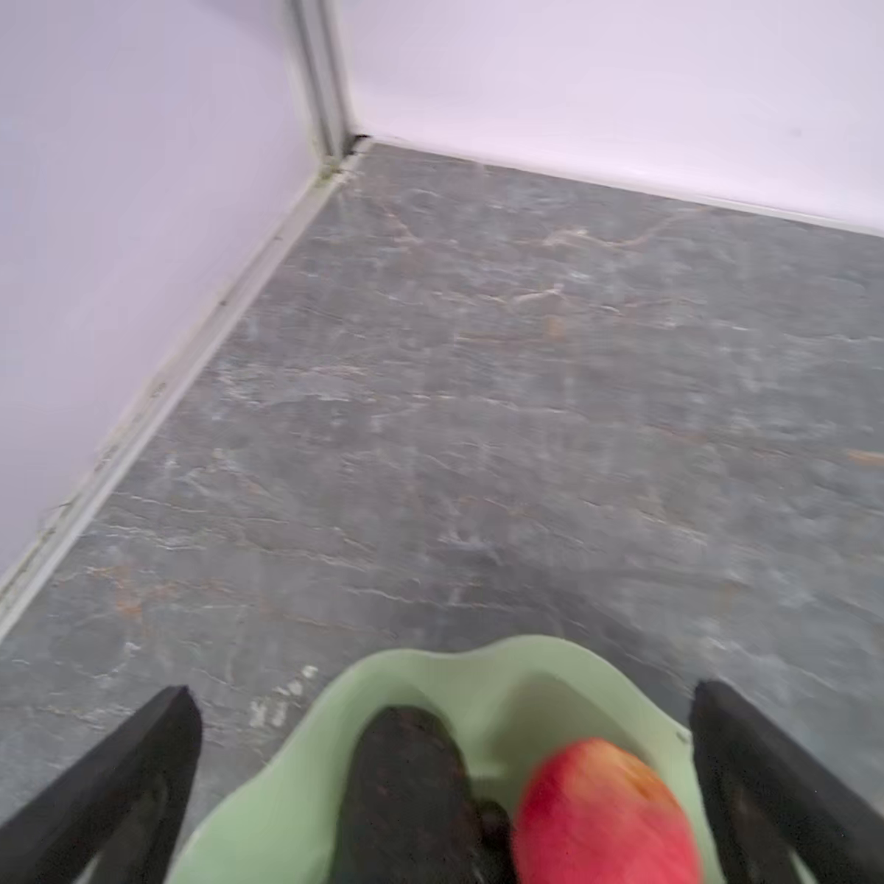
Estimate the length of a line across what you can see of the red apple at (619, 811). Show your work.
Real span ≈ 4.9 cm
Edge pixels: (518, 811), (683, 811)
Span in pixels = 683 − 518 = 165 px
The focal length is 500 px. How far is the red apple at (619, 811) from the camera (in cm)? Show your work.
Depth = focal length × real span / span in pixels = 500 × 4.9 / 165 = 14.8 cm
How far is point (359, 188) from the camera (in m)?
0.438
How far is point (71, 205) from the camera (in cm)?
30.5
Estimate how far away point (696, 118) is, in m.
0.381
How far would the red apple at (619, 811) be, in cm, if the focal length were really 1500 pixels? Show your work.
Depth = focal length × real span / span in pixels = 1500 × 4.9 / 165 = 44.5 cm
